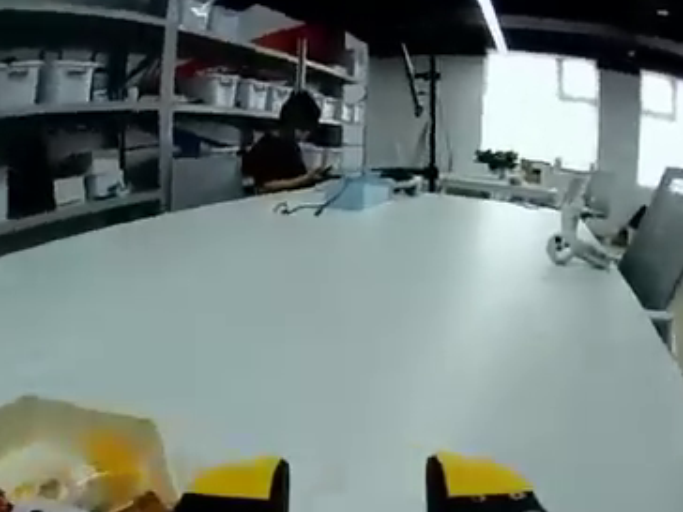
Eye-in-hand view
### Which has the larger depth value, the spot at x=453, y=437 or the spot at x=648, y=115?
The spot at x=648, y=115

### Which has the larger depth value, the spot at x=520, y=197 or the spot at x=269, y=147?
The spot at x=520, y=197

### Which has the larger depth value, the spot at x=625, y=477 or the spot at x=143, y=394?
The spot at x=143, y=394

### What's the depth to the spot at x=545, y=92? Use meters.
4.60 m

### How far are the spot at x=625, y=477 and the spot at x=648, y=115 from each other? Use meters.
5.82 m

